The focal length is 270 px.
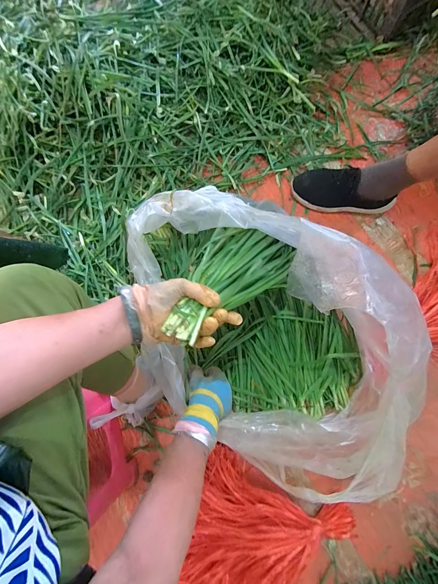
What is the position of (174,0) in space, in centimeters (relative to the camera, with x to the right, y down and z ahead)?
(-13.7, -89.7, 82.9)

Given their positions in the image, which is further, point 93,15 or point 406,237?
point 93,15

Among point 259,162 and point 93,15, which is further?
point 93,15

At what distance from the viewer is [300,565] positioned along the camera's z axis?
540 mm

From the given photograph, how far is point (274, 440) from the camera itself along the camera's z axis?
48.6cm

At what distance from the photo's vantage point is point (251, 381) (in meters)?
0.546

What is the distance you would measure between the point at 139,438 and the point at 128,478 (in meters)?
0.081

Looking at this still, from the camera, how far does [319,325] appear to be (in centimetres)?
56.5

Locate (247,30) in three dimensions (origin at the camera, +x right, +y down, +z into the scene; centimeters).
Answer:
(7.7, -70.3, 72.6)

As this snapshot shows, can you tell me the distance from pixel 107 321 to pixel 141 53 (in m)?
0.858

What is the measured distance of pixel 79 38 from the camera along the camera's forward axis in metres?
0.720

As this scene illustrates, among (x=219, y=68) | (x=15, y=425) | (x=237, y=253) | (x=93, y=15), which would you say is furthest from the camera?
(x=93, y=15)

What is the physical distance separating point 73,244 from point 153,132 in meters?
0.373

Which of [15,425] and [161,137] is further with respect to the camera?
[161,137]

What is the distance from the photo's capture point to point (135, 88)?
73.0 centimetres

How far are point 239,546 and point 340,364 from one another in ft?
1.410

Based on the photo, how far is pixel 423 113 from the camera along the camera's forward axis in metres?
0.735

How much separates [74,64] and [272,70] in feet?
1.714

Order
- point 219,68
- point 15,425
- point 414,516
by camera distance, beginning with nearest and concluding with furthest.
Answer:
point 15,425 → point 414,516 → point 219,68

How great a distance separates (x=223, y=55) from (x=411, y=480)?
3.809 ft

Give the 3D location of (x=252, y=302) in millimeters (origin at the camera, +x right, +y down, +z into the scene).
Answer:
(66, 22, 532)

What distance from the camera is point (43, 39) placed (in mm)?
776

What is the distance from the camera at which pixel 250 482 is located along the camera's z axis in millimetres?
595
